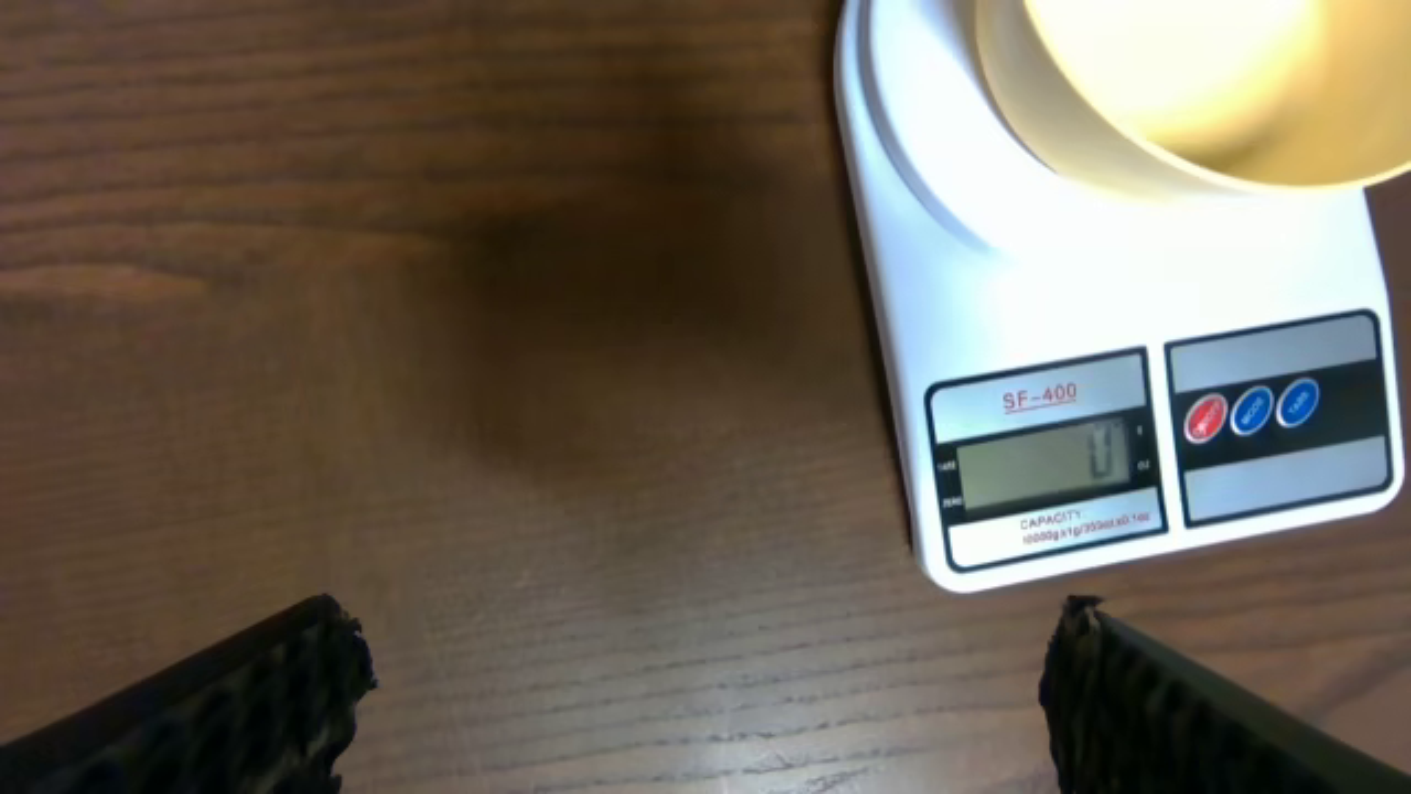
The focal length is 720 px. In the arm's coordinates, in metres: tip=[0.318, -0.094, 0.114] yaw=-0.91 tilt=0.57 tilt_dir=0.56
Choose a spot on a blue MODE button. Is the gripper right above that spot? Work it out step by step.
Blue MODE button: at (1295, 409)
Where the gripper would land: (679, 551)
Offset right in the picture ≈ 0.181 m
Offset up in the picture ≈ 0.044 m
Picture right, in the arm's axes = (cos(yaw), sin(yaw)) = (cos(-0.91), sin(-0.91)) = (0.614, -0.790)
Picture up, in the arm's axes = (-sin(yaw), cos(yaw)) = (0.790, 0.614)
Move = offset right · picture right + offset up · picture up = 0.181 · (0.614, -0.790) + 0.044 · (0.790, 0.614) = (0.146, -0.116) m
Target = tip + move = (0.318, -0.094) + (0.146, -0.116) = (0.464, -0.210) m
Length of the move = √(0.146² + (-0.116)²) = 0.186 m
Lined up (within 0.02 m)? 0.186 ≥ 0.02, so no
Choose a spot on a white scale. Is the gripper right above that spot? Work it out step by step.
White scale: at (1138, 345)
Where the gripper would land: (679, 551)
Offset right in the picture ≈ 0.131 m
Offset up in the picture ≈ 0.061 m
Picture right, in the arm's axes = (cos(yaw), sin(yaw)) = (cos(-0.91), sin(-0.91)) = (0.614, -0.790)
Picture up, in the arm's axes = (-sin(yaw), cos(yaw)) = (0.790, 0.614)
Move = offset right · picture right + offset up · picture up = 0.131 · (0.614, -0.790) + 0.061 · (0.790, 0.614) = (0.129, -0.066) m
Target = tip + move = (0.318, -0.094) + (0.129, -0.066) = (0.447, -0.160) m
Length of the move = √(0.129² + (-0.066)²) = 0.145 m
Lined up (within 0.02 m)? 0.145 ≥ 0.02, so no
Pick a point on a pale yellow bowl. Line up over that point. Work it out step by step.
Pale yellow bowl: at (1169, 98)
Where the gripper would land: (679, 551)
Offset right in the picture ≈ 0.130 m
Offset up in the picture ≈ 0.126 m
Picture right, in the arm's axes = (cos(yaw), sin(yaw)) = (cos(-0.91), sin(-0.91)) = (0.614, -0.790)
Picture up, in the arm's axes = (-sin(yaw), cos(yaw)) = (0.790, 0.614)
Move = offset right · picture right + offset up · picture up = 0.130 · (0.614, -0.790) + 0.126 · (0.790, 0.614) = (0.179, -0.025) m
Target = tip + move = (0.318, -0.094) + (0.179, -0.025) = (0.497, -0.119) m
Length of the move = √(0.179² + (-0.025)²) = 0.181 m
Lined up to begin with (within 0.02 m)? 0.181 ≥ 0.02, so no
